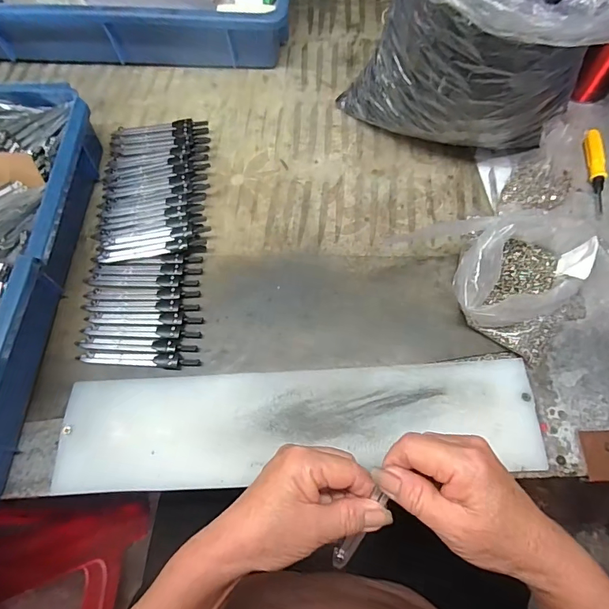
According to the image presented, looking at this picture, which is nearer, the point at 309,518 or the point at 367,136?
the point at 309,518

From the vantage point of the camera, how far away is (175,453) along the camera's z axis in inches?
13.60

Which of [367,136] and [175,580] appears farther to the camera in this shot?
[367,136]

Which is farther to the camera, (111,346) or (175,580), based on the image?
(111,346)

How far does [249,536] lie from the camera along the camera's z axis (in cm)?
24.6

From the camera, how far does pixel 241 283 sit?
418mm

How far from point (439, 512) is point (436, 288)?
0.729 ft

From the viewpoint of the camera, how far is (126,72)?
0.54 m

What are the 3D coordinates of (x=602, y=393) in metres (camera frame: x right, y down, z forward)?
(0.262, 0.078, 0.361)

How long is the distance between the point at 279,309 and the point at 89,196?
0.25 meters

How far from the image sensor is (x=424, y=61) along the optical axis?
0.36 m

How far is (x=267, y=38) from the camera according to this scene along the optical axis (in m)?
0.50

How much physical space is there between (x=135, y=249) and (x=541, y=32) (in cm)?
39.0

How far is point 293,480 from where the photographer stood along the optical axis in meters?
0.26

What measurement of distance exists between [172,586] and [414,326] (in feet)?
0.91

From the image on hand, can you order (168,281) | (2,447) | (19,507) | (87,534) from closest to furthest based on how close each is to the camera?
(2,447) → (168,281) → (19,507) → (87,534)

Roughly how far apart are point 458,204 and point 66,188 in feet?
1.30

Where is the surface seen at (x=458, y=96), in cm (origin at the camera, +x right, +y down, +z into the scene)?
(13.8, -18.7, 36.8)

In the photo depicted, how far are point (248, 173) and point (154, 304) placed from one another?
0.19m

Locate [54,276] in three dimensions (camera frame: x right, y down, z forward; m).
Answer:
(-0.237, -0.026, 0.389)

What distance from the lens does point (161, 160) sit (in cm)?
46.0

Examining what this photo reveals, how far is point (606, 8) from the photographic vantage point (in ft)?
0.94

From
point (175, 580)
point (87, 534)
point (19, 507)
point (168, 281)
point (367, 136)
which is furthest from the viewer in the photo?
point (87, 534)
